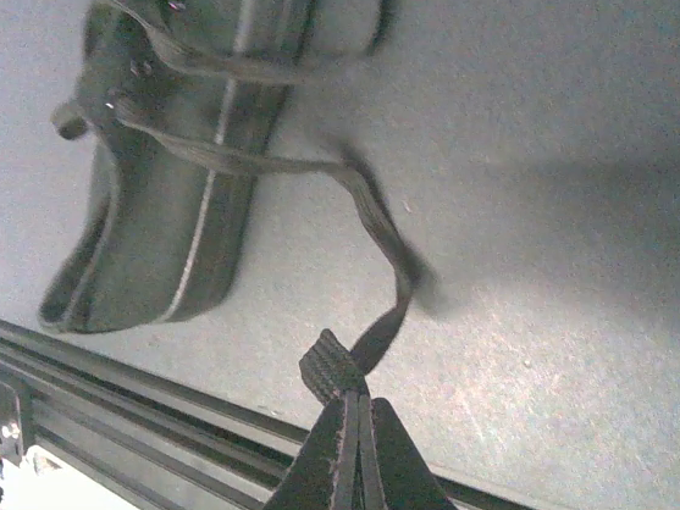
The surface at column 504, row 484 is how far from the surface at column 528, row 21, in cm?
16.3 centimetres
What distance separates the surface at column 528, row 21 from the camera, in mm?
151 millimetres
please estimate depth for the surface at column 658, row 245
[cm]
13.9 centimetres
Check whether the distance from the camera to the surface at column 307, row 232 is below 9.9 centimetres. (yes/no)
no
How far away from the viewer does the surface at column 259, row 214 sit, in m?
0.227 metres
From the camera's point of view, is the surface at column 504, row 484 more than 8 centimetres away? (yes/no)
yes
